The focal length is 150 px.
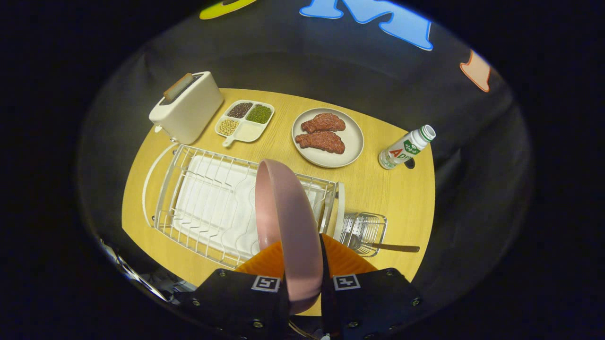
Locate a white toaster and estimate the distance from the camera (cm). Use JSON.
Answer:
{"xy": [186, 108], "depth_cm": 27.3}

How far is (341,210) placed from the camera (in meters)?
0.237

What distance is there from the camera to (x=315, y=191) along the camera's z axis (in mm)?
368

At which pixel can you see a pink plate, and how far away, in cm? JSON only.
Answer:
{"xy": [286, 212], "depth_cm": 8.9}

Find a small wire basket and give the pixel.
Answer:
(367,231)

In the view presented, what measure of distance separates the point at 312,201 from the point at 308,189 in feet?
0.110

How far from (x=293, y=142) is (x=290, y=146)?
0.016m

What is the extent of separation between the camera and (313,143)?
15.84 inches

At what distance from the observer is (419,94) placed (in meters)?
0.336

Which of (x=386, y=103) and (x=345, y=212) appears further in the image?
(x=386, y=103)

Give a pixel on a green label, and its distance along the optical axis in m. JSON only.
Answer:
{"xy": [406, 147], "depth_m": 0.302}

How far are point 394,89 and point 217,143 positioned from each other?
587mm

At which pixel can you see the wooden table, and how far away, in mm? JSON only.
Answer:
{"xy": [401, 193], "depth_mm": 394}

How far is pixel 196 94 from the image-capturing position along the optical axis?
0.281 m

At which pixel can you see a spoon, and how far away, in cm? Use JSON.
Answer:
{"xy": [394, 247], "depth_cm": 21.0}

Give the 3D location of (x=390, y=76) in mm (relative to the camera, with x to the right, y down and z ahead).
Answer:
(254, -351, 323)

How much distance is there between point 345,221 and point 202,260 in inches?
14.90

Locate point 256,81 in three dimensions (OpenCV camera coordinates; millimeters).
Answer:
(-191, -405, 455)

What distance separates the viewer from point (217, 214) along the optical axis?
32.1cm

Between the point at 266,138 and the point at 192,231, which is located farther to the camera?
the point at 266,138

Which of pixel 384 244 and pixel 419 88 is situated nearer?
pixel 384 244

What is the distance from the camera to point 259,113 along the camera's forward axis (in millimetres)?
426

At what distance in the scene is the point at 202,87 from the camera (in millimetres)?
286
